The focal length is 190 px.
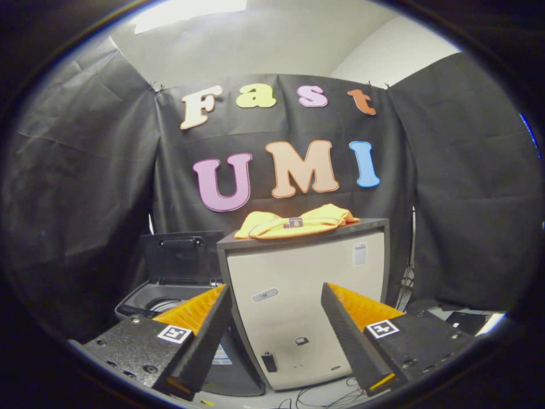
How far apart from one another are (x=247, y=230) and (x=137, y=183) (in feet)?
2.109

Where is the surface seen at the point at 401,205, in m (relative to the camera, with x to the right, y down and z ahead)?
(0.734, 0.001, 0.884)

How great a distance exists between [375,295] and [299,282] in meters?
0.232

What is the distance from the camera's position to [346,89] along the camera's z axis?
2.998 feet

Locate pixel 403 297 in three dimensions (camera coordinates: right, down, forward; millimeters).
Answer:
(1048, 842, 1026)

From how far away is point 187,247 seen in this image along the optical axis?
594 millimetres

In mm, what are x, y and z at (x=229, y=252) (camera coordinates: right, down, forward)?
(-85, 106, 343)

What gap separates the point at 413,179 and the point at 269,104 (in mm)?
980

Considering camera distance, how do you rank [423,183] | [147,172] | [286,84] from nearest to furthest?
1. [147,172]
2. [423,183]
3. [286,84]

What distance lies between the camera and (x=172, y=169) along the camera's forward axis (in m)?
0.865

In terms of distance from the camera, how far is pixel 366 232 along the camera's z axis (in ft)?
1.243

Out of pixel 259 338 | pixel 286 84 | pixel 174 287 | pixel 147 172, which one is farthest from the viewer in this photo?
pixel 286 84

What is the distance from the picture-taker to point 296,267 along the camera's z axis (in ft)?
1.169

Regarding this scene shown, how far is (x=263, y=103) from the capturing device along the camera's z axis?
34.92 inches

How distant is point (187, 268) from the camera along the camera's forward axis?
592mm

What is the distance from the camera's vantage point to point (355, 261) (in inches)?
14.65

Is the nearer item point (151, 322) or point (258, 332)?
point (151, 322)

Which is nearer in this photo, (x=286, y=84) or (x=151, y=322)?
(x=151, y=322)

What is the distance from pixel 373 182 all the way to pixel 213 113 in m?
0.958

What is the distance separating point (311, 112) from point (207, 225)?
2.854 ft

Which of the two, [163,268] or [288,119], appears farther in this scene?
[288,119]

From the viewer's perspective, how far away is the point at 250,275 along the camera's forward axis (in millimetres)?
344

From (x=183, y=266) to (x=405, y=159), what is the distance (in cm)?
130.4
